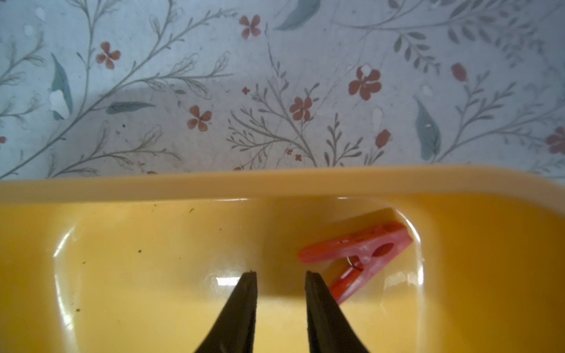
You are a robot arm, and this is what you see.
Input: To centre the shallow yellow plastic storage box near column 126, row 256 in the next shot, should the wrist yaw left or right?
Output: left
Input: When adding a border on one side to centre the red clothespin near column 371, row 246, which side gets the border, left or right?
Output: right
